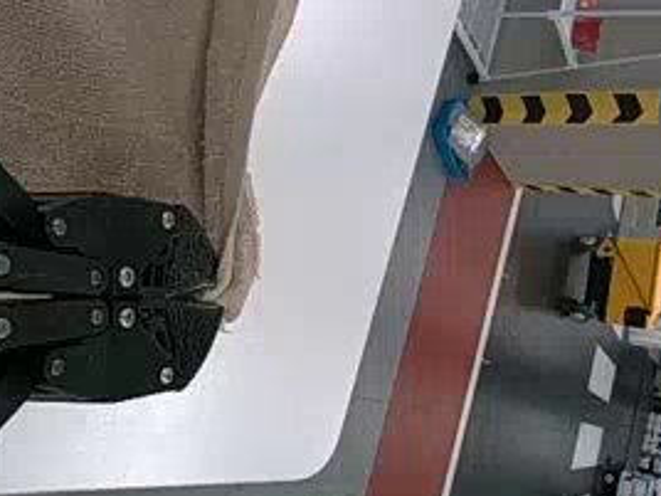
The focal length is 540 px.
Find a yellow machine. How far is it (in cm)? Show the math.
Position in the image: (615, 292)
Endpoints: (610, 321), (620, 238)
Apparent size = √((620 - 610)² + (321 - 238)²) = 84 px
True size ≈ 68.2 cm
Depth = focal length · true size / apparent size = 540 · 68.2 / 84 = 438.4 cm
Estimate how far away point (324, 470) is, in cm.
191.5
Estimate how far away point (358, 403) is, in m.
2.053
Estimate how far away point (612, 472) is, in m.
8.854
